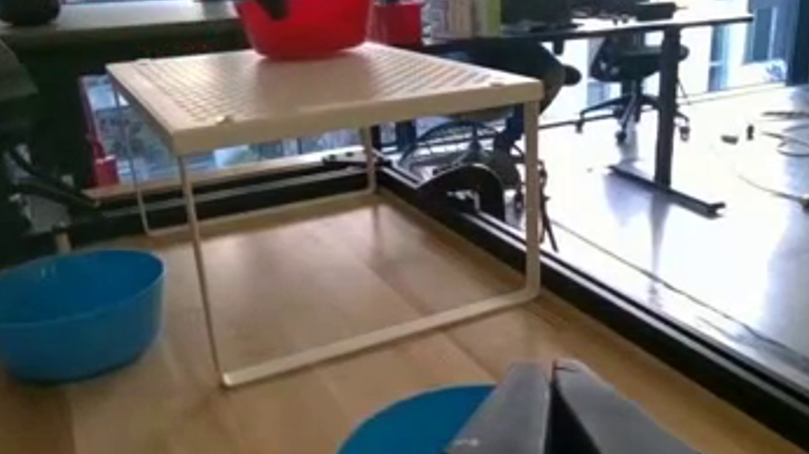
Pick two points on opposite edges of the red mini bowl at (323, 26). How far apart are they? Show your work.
True span ≈ 9.8 cm
Edges: (246, 30), (367, 19)
Apparent span = √((367 - 246)² + (30 - 19)²) = 121 px
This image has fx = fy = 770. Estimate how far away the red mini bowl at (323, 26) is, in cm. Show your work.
Depth = focal length · true span / apparent span = 770 · 9.8 / 121 = 62.4 cm
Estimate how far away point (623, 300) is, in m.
0.501
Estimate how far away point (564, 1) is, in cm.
286.0
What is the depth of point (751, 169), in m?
3.437
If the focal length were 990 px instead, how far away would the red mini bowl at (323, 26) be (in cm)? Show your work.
Depth = focal length · true span / apparent span = 990 · 9.8 / 121 = 80.2 cm
